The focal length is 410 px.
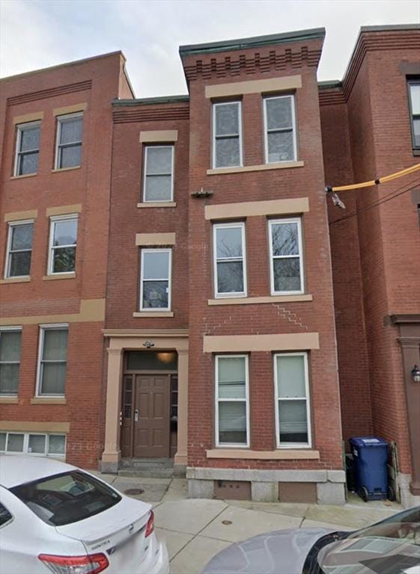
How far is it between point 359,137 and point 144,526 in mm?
9723

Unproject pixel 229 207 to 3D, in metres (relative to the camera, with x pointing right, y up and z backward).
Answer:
(0.46, 1.89, -9.62)

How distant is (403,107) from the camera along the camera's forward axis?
926 cm

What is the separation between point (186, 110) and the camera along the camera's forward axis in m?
11.8

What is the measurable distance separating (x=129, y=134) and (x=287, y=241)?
19.5ft

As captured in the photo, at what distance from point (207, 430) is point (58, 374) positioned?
16.2ft

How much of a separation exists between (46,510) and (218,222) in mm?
7224

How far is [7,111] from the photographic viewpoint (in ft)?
43.3

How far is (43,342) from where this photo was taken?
453 inches

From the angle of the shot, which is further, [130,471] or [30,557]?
[130,471]

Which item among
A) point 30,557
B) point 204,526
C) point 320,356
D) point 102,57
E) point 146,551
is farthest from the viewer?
point 102,57

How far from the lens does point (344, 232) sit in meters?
10.5

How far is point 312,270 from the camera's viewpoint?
29.7ft

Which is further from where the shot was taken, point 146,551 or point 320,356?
point 320,356

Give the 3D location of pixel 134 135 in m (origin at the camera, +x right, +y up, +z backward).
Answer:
(-2.22, 4.45, -11.91)

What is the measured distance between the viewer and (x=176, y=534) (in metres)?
6.43

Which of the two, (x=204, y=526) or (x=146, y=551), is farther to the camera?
(x=204, y=526)

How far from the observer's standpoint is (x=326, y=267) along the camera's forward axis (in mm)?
8977

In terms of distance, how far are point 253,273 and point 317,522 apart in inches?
198

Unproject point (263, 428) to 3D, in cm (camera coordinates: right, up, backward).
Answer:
(113, -298, -852)

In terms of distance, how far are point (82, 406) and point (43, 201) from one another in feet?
20.3

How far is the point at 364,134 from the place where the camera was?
9.80m

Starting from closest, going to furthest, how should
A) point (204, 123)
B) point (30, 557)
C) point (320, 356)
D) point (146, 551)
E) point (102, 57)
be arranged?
point (30, 557) < point (146, 551) < point (320, 356) < point (204, 123) < point (102, 57)
